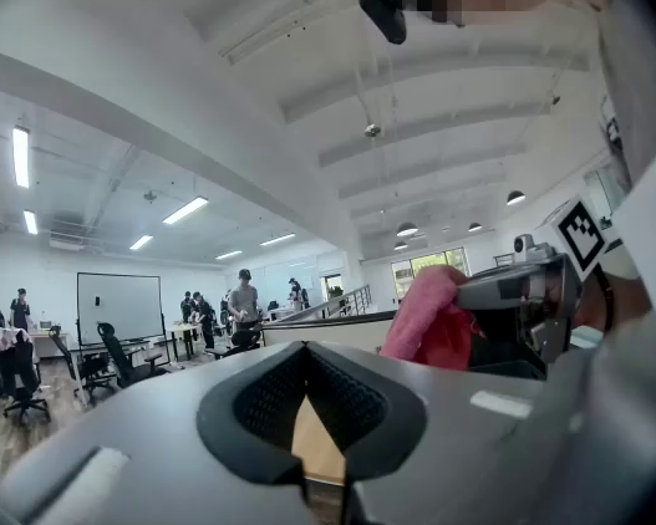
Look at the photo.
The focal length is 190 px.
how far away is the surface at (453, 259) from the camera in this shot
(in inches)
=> About 251.1in.
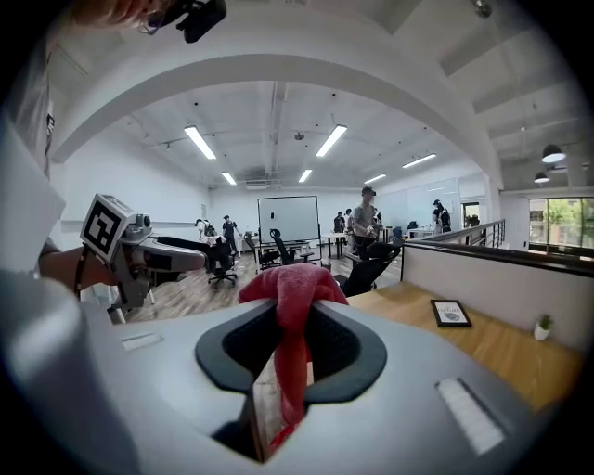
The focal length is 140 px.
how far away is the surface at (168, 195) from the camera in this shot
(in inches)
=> About 119.4in.
